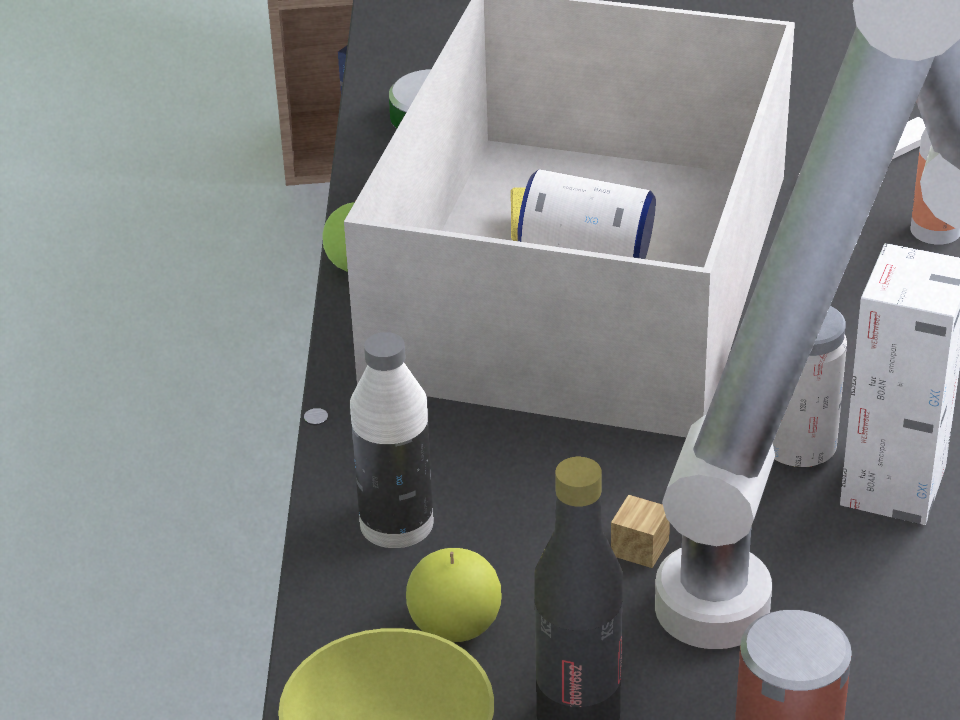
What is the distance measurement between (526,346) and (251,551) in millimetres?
1134

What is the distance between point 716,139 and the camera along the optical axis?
2.079 m

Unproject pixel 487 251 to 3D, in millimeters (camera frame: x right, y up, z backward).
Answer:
(6, 87, -1734)

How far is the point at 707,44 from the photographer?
201.9 cm

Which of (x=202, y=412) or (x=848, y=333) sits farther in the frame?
(x=202, y=412)

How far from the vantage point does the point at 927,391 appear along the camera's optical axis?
1.625m

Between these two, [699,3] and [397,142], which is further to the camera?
[699,3]

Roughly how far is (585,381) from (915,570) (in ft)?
1.020

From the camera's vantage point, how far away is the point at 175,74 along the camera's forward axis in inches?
149.15

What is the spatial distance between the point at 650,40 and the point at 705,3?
0.352 metres

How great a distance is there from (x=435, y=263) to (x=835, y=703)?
0.512 meters

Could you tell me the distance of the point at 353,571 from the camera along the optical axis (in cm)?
168.2

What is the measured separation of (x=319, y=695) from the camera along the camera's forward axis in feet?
5.072

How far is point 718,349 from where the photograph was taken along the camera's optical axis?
1.806 metres

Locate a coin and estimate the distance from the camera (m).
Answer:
(316, 416), 1.827 m

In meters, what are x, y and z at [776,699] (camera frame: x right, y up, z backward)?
(0.196, -0.225, -1.441)

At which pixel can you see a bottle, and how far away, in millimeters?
(578, 605), 1451 millimeters

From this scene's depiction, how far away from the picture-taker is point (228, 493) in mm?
2925

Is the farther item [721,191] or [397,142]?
[721,191]
